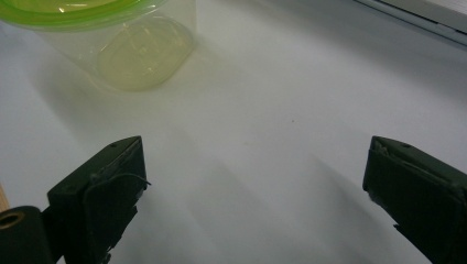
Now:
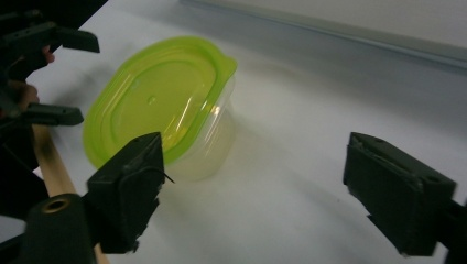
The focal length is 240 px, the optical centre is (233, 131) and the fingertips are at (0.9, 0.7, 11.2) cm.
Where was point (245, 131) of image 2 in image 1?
[202, 49]
